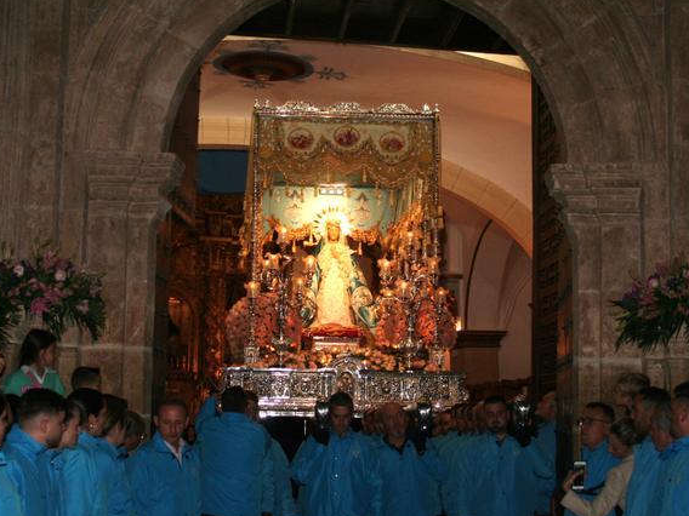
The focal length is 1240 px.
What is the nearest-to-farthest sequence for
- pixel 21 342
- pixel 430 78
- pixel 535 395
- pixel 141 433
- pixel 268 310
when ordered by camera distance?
pixel 141 433 < pixel 21 342 < pixel 535 395 < pixel 268 310 < pixel 430 78

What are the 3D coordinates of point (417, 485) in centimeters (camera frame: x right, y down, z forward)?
(52, 162, 886)

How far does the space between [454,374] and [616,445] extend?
22.9 feet

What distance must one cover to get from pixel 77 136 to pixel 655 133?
411 cm

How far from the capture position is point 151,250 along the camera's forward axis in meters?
8.87

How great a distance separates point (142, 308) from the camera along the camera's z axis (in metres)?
8.71

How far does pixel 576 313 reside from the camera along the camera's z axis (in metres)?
8.88

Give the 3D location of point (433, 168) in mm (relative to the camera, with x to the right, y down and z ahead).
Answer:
(1024, -1024, 14269)

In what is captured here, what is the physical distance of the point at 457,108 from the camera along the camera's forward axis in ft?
61.6

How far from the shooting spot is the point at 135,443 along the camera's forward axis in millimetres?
6856

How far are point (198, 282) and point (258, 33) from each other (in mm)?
7706

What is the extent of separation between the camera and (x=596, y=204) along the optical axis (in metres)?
8.87

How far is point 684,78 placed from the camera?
884 centimetres

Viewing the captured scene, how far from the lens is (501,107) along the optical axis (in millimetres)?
18399

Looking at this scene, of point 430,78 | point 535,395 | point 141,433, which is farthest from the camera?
point 430,78

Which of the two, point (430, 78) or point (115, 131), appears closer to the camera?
point (115, 131)

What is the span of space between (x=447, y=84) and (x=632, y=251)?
937 centimetres

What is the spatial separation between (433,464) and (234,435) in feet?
7.07

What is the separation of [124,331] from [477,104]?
35.4 feet

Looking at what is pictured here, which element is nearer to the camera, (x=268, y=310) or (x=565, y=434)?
(x=565, y=434)

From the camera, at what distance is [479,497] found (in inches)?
336

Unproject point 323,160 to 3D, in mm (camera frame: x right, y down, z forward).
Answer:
(-251, -1155, 14677)

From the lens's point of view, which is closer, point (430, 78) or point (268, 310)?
point (268, 310)
